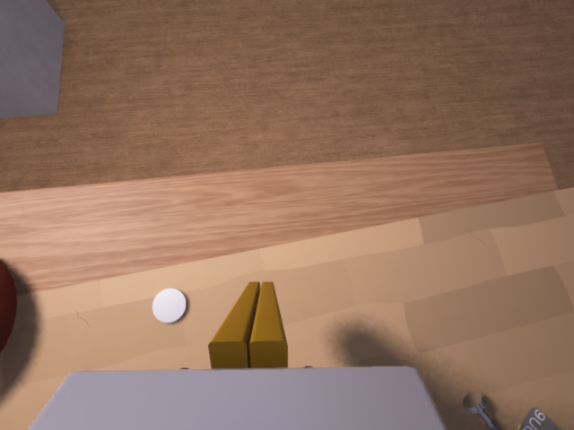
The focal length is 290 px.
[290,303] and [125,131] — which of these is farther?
[125,131]

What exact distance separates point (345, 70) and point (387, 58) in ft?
0.69

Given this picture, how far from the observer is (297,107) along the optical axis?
1.25m

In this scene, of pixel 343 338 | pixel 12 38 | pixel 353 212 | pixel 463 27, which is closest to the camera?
pixel 343 338

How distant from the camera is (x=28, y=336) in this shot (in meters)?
0.17

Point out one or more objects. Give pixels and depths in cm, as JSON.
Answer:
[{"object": "bolt", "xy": [477, 406], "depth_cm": 16.0}, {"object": "coin", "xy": [169, 305], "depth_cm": 17.6}]

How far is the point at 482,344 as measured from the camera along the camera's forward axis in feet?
0.58

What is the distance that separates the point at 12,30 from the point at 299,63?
1.06 meters

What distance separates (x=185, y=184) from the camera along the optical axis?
0.20 meters

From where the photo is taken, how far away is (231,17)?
1.35 m

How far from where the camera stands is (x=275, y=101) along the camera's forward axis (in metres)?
1.25

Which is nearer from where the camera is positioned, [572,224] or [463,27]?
[572,224]

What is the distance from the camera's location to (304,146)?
1.20m

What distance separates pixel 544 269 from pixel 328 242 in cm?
14.4

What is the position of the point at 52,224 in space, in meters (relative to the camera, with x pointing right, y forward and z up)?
(-0.153, 0.188, -0.006)

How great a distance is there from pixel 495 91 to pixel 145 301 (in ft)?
5.37

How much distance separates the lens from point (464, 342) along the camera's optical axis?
0.18 metres

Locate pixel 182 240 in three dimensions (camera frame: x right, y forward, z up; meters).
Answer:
(-0.068, 0.189, -0.017)
